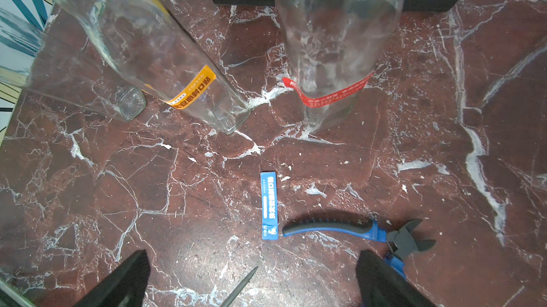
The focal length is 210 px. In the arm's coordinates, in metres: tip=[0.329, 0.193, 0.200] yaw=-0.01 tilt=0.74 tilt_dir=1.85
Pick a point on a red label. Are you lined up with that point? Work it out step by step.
Red label: pixel (314, 102)
Where the gripper would land if lowered vertically: (290, 219)
Gap right in the image ≈ 0.033 m
Gap up in the image ≈ 0.093 m
Image right, in the arm's axes = (cos(yaw), sin(yaw)) = (cos(-0.01), sin(-0.01)) = (1.000, -0.010)
Image up, in the arm's axes = (-sin(yaw), cos(yaw)) = (0.010, 1.000)
Move = gap right × image right + gap up × image up = 0.033 × (1.000, -0.010) + 0.093 × (0.010, 1.000) = (0.034, 0.093) m
Goal = tip + move = (0.329, 0.193) + (0.034, 0.093) = (0.363, 0.286) m
Distance to move = √(0.034² + 0.093²) = 0.099 m
Lined up (within 0.02 m)? 0.099 ≥ 0.02, so no
